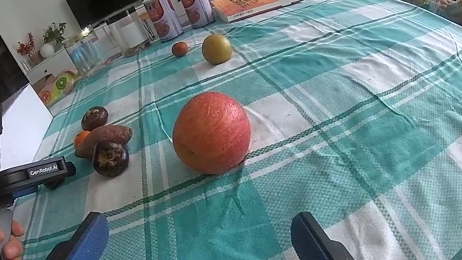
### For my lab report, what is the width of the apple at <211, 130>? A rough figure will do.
A gripper closing on the apple at <211, 130> needs an opening of about 63 mm.

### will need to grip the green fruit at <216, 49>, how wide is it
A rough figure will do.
A gripper closing on the green fruit at <216, 49> needs an opening of about 47 mm.

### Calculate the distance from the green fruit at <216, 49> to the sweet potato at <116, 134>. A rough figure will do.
The green fruit at <216, 49> and the sweet potato at <116, 134> are 201 mm apart.

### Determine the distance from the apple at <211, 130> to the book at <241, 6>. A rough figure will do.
The direct distance between the apple at <211, 130> and the book at <241, 6> works out to 484 mm.

